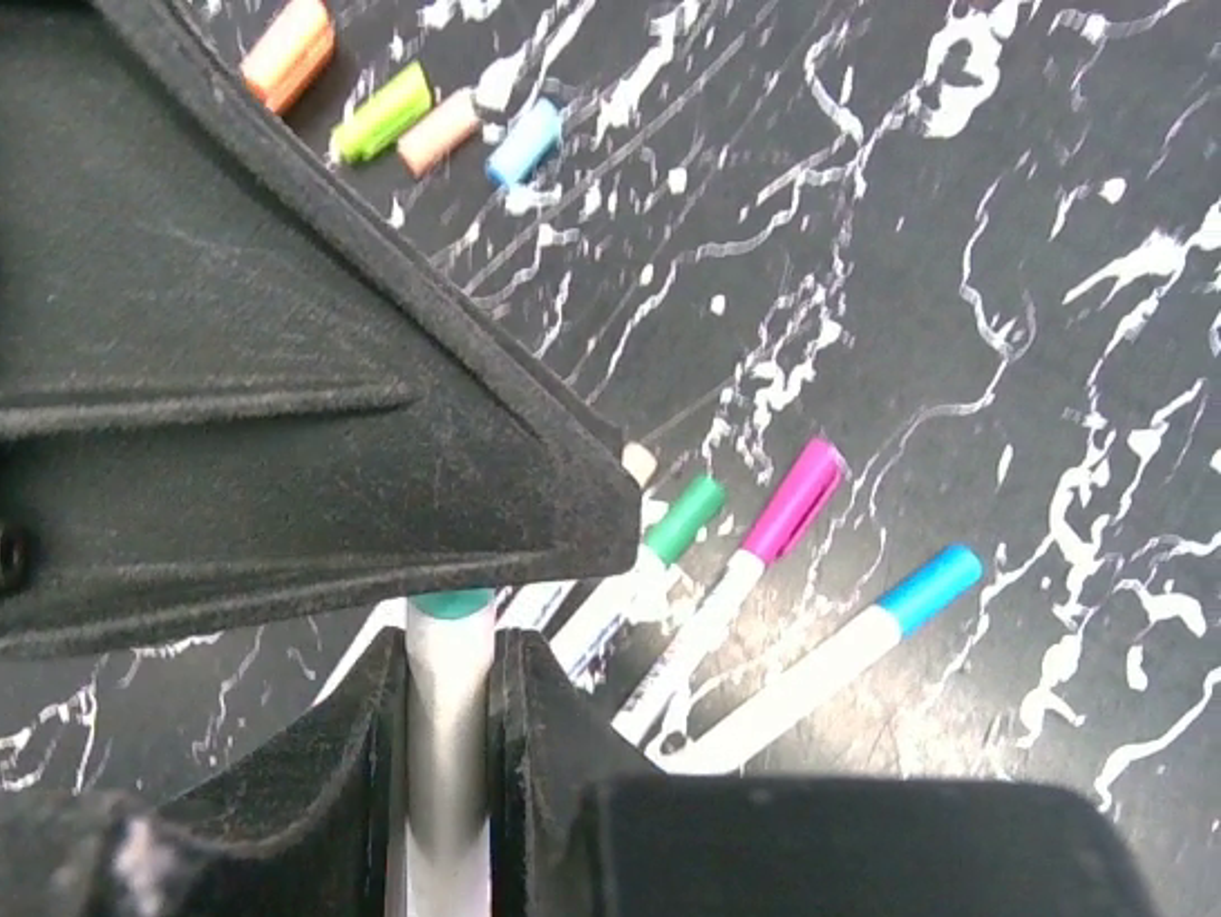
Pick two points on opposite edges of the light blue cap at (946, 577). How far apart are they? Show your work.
Physical size ≈ 2.9 cm
Opposite edges: (895, 616), (975, 555)
Size in the image = √((975 − 895)² + (616 − 555)²) = 101 px
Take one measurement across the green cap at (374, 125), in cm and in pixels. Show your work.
Physical size ≈ 4.2 cm
Opposite edges: (339, 156), (426, 82)
Size in the image = √((426 − 339)² + (156 − 82)²) = 114 px
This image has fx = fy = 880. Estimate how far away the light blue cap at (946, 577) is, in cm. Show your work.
Distance = focal length × physical size ÷ size in the image = 880 × 2.9 ÷ 101 = 25.3 cm
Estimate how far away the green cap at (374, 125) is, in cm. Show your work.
Distance = focal length × physical size ÷ size in the image = 880 × 4.2 ÷ 114 = 32.4 cm
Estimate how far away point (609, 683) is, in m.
0.281
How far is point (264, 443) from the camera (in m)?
0.097
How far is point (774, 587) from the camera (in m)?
0.275
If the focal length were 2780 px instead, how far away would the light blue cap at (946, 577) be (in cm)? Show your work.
Distance = focal length × physical size ÷ size in the image = 2780 × 2.9 ÷ 101 = 79.8 cm
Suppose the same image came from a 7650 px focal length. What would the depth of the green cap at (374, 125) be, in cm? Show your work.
Distance = focal length × physical size ÷ size in the image = 7650 × 4.2 ÷ 114 = 281.8 cm
